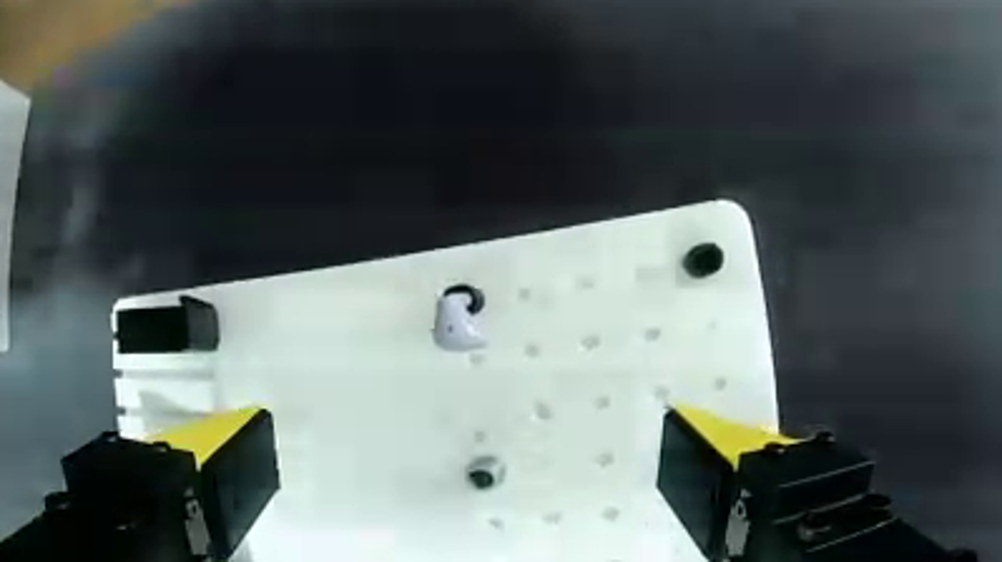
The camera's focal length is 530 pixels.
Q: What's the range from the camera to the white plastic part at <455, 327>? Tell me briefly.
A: Close to 5.8 inches.
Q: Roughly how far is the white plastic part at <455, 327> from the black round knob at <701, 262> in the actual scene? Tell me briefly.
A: Just about 3.1 inches.
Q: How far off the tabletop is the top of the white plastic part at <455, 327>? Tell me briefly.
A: It reaches 1.7 inches.
